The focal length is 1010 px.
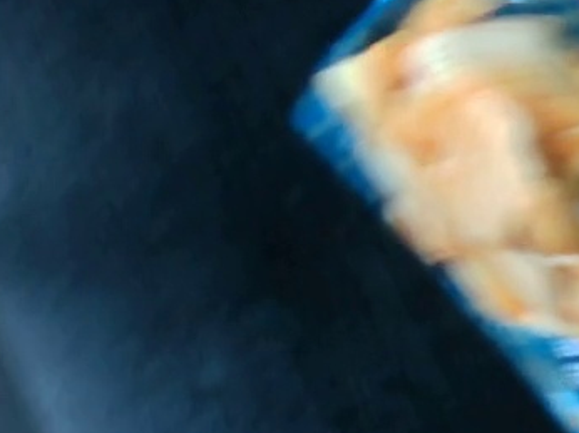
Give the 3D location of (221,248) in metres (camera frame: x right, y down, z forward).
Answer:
(-0.026, 0.012, 0.391)

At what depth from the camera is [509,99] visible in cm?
35.6

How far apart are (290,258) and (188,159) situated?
0.055 m

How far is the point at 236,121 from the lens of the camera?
0.398 m

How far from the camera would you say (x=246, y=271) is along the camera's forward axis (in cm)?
38.8

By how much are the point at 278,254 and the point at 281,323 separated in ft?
0.086

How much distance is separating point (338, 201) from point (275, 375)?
0.231 ft

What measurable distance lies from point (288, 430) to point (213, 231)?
0.266 feet

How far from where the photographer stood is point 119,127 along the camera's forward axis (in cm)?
40.6

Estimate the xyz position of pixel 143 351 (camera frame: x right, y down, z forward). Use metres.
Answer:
(-0.055, 0.052, 0.390)

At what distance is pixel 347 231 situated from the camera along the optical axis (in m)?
0.385

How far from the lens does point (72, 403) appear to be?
1.282ft

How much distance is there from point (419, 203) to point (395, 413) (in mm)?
79

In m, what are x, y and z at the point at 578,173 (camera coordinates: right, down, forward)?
(0.104, -0.016, 0.361)

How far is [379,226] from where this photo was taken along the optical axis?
15.14 inches

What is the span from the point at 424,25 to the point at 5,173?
0.173 meters

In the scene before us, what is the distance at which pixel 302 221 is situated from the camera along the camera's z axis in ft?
1.273

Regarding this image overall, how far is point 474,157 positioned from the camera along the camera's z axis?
0.358 meters
